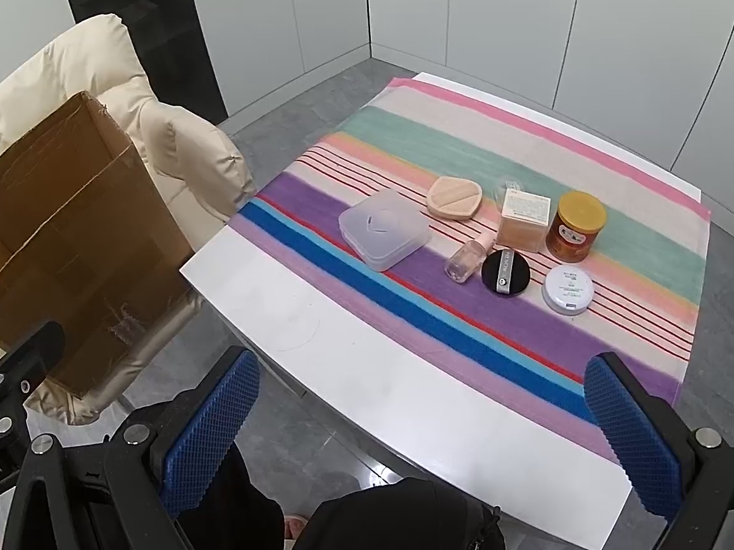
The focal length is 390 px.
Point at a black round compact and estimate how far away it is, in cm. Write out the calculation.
Pixel: (503, 270)
Endpoints: (481, 272), (529, 272)
Span in the image = 529 − 481 = 48 px
Actual span ≈ 5.3 cm
Depth = focal length × actual span ÷ span in the image = 390 × 5.3 ÷ 48 = 43.1 cm
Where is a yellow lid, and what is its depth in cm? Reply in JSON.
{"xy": [581, 210], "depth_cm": 39.9}
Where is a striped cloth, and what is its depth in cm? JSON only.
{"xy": [521, 353], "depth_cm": 36.4}
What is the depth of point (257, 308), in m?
0.393
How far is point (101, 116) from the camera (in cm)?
37.1
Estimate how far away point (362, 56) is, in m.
1.659
